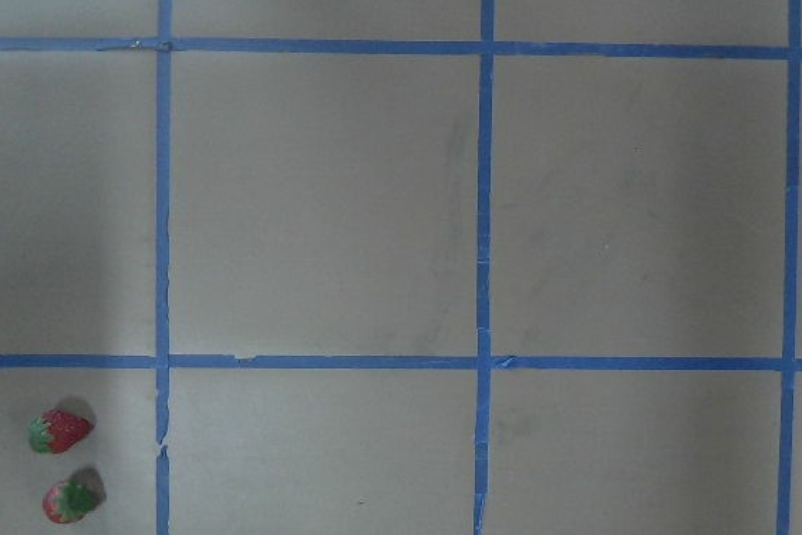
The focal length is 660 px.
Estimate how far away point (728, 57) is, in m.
0.495
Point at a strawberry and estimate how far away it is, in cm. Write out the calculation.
Location: (56, 431)
Endpoints: (45, 413), (70, 447)
Size in pixels = √((70 − 45)² + (447 − 413)²) = 42 px
Actual size ≈ 3.1 cm
Depth = focal length × actual size ÷ size in pixels = 660 × 3.1 ÷ 42 = 48.7 cm
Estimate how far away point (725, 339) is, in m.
0.506
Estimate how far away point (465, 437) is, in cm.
50.6
